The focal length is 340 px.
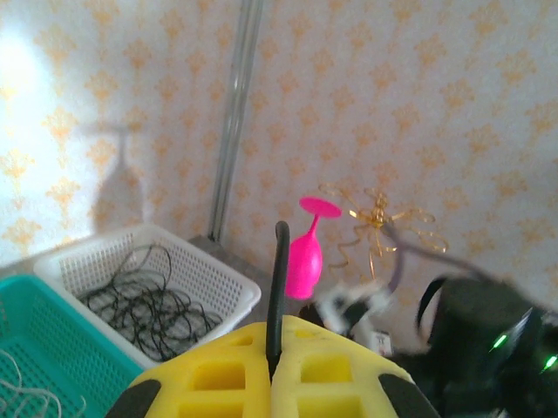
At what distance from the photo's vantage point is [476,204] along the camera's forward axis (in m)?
0.65

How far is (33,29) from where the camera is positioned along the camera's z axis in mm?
483

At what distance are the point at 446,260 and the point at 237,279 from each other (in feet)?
1.42

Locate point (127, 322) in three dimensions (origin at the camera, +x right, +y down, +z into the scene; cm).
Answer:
(-27.7, 21.3, 64.3)

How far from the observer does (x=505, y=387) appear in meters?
0.27

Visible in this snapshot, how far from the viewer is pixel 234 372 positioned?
0.239 ft

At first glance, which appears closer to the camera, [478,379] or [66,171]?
[478,379]

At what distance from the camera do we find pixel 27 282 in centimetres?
55.7

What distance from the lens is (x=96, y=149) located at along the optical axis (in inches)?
24.98

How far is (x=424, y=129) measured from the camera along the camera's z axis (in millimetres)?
666

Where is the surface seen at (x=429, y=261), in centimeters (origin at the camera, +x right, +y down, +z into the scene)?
(32.8, 11.0, 72.4)

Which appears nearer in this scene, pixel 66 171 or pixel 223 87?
pixel 66 171

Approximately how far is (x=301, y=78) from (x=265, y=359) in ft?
2.57

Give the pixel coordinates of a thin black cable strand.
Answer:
[279, 271]

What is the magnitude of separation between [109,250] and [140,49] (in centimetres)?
40.8

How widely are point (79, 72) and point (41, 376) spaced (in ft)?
1.59

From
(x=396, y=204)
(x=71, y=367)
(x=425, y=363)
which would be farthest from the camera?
(x=396, y=204)

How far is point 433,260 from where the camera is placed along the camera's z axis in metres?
0.72
